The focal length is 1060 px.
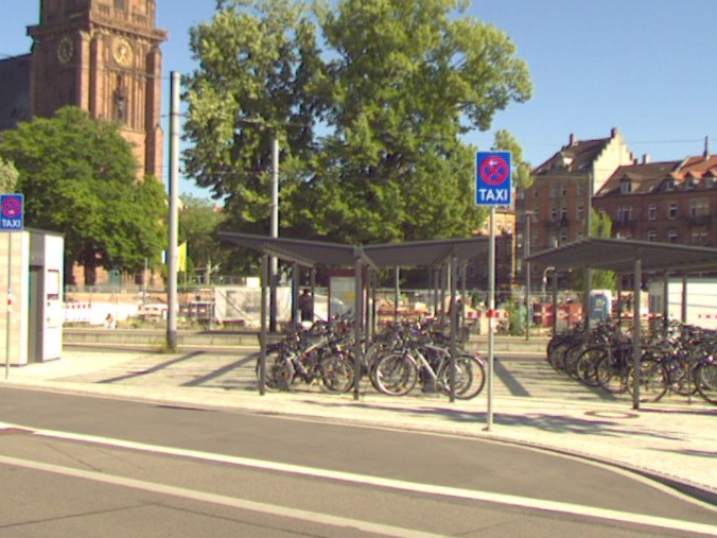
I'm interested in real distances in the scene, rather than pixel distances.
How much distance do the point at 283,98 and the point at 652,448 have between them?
2341 inches

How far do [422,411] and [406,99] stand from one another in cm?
4928

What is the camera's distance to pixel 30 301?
22873 millimetres

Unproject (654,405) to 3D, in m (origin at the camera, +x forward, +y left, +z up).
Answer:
(17.31, -4.71, -2.12)

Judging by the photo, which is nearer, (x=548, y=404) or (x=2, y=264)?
(x=548, y=404)

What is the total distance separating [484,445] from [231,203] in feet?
176

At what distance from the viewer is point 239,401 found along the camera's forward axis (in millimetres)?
16041

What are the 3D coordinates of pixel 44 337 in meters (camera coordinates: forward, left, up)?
(23.15, 7.02, -1.50)

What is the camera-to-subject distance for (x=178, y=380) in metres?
20.6

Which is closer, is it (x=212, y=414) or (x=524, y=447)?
(x=524, y=447)

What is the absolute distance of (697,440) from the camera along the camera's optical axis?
13.0 metres

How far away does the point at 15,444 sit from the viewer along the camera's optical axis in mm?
11014

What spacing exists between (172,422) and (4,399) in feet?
13.5

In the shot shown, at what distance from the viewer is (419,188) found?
5825 centimetres

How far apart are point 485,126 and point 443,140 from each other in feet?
14.7

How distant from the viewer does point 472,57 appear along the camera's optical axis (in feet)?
207

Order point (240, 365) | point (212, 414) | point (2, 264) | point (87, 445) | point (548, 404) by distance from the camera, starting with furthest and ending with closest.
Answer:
1. point (240, 365)
2. point (2, 264)
3. point (548, 404)
4. point (212, 414)
5. point (87, 445)

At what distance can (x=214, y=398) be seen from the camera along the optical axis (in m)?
16.4

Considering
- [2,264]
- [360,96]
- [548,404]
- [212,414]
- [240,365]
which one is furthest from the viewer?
[360,96]

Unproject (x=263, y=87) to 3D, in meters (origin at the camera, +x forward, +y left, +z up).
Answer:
(62.07, 5.66, 10.38)

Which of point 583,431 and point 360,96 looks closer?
point 583,431

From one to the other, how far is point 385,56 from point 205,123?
10.8m

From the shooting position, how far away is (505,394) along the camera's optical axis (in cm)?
1859
